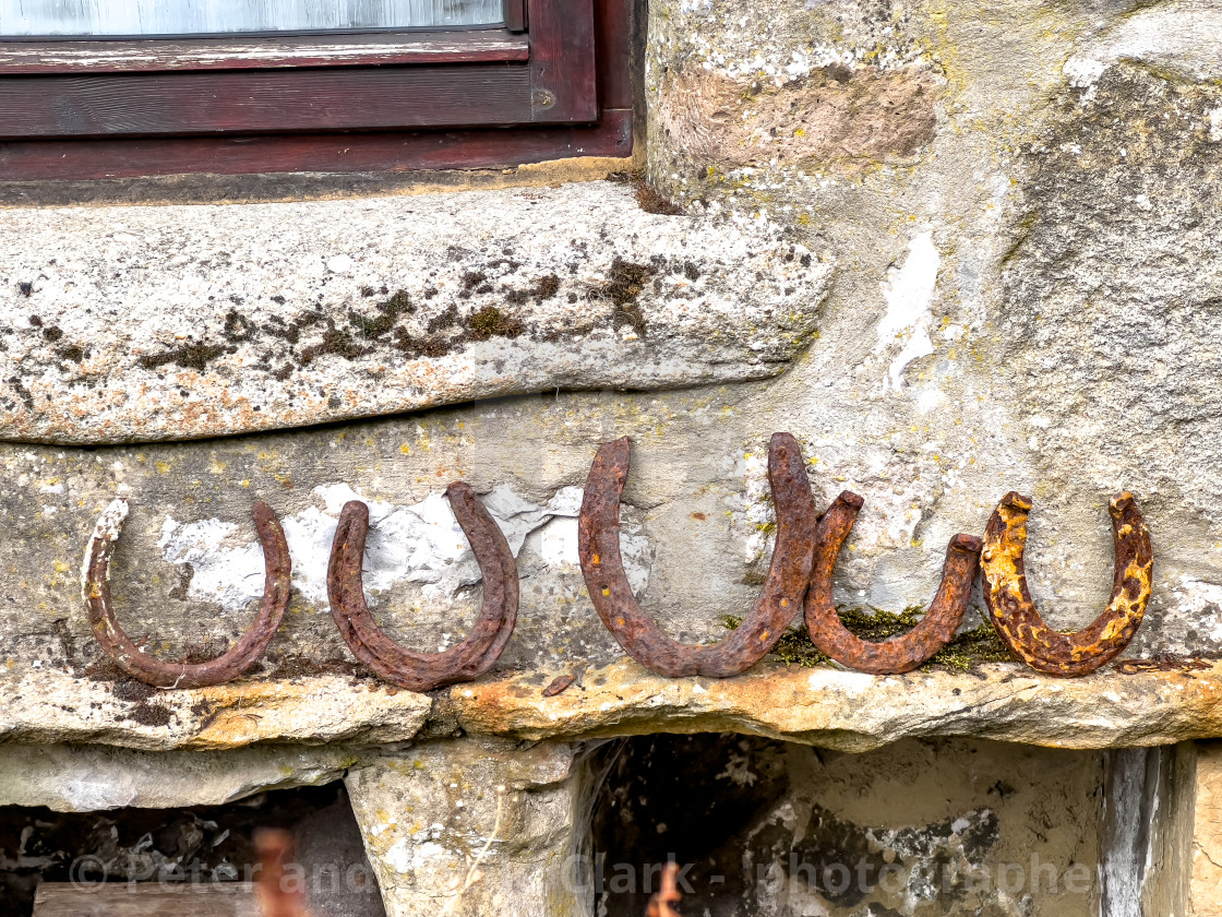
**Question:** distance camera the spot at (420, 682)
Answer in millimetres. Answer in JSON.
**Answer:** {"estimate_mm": 1124}

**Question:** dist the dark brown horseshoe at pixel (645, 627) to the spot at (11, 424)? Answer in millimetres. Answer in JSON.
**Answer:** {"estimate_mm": 460}

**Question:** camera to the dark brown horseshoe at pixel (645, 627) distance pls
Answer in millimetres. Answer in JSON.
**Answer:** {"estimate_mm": 1109}

